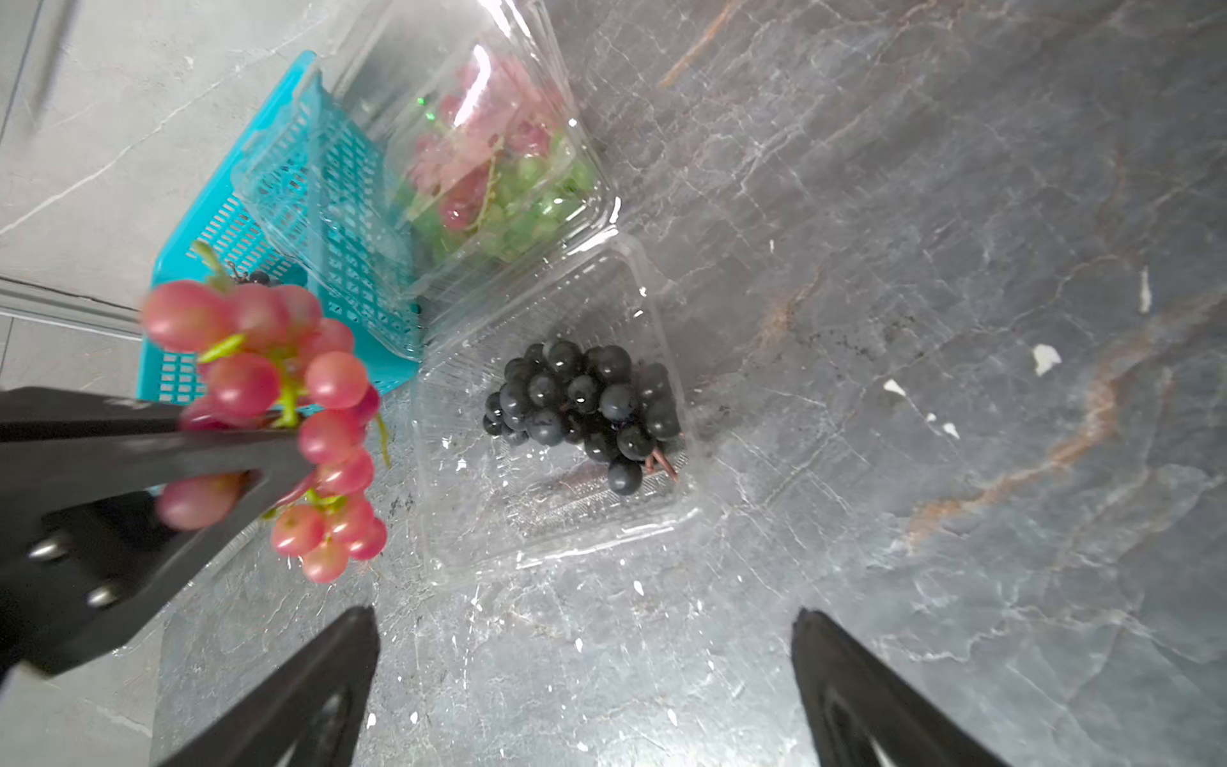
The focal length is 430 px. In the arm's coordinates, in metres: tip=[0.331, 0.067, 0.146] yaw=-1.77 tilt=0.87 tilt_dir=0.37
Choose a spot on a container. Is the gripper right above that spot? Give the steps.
Container: at (513, 507)
Spot straight below the gripper: (744, 557)
Gap right in the picture ≈ -0.148 m
Gap up in the picture ≈ 0.019 m
Picture right, in the arm's axes = (cos(yaw), sin(yaw)) = (cos(-1.77), sin(-1.77)) = (-0.198, -0.980)
Picture up, in the arm's axes = (-sin(yaw), cos(yaw)) = (0.980, -0.198)
Move = gap right · picture right + gap up · picture up = -0.148 · (-0.198, -0.980) + 0.019 · (0.980, -0.198) = (0.048, 0.141) m
New position = tip + move = (0.331, 0.067) + (0.048, 0.141) = (0.379, 0.208) m
Length of the move = √(0.048² + 0.141²) = 0.149 m
Lined up (within 0.02 m)? 0.149 ≥ 0.02, so no
